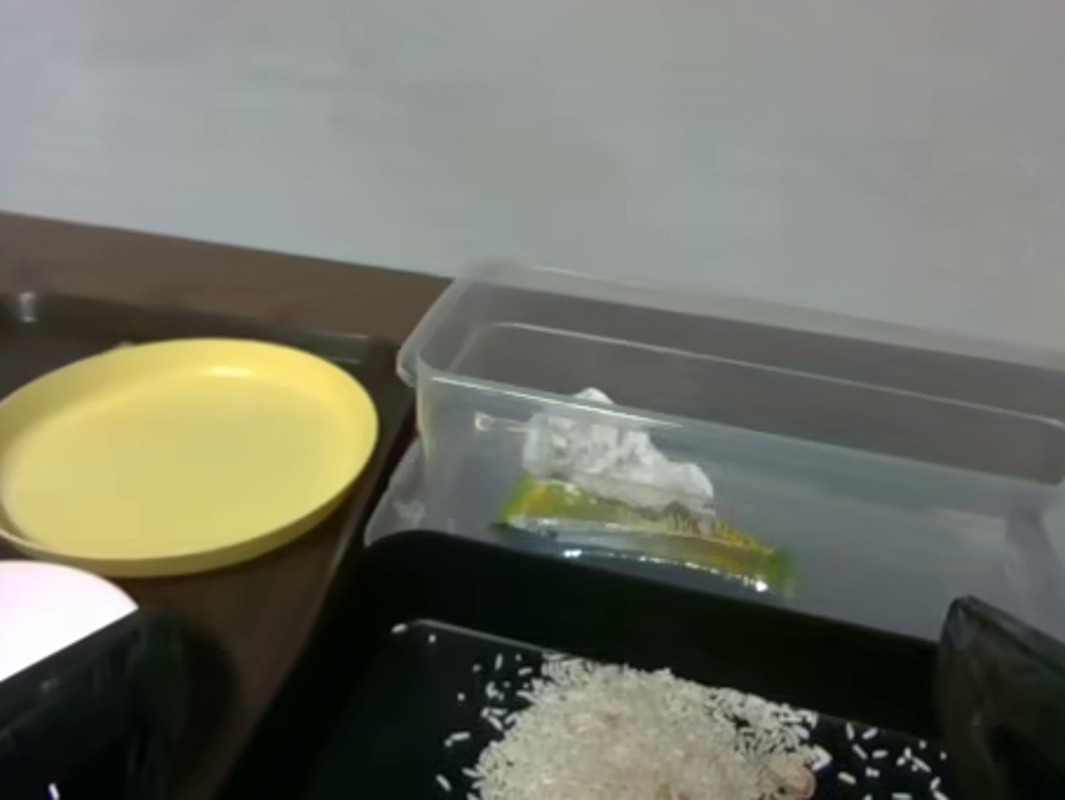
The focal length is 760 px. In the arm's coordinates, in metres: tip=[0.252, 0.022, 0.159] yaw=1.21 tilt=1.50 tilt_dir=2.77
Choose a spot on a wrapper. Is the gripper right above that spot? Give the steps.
Wrapper: pixel (643, 533)
Going straight down, the gripper lands: below the picture
Gap right in the picture ~ 0.056 m
Gap up in the picture ~ 0.205 m
Picture right, in the arm's axes = (cos(yaw), sin(yaw)) = (cos(1.21), sin(1.21)) = (0.353, 0.936)
Picture up, in the arm's axes = (-sin(yaw), cos(yaw)) = (-0.936, 0.353)
Move = gap right * picture right + gap up * picture up = 0.056 * (0.353, 0.936) + 0.205 * (-0.936, 0.353) = (-0.172, 0.125) m
New position = tip + move = (0.252, 0.022) + (-0.172, 0.125) = (0.080, 0.147) m
Length of the move = sqrt((-0.172)**2 + 0.125**2) = 0.213 m
Lined up (within 0.02 m)? 0.213 >= 0.02, so no
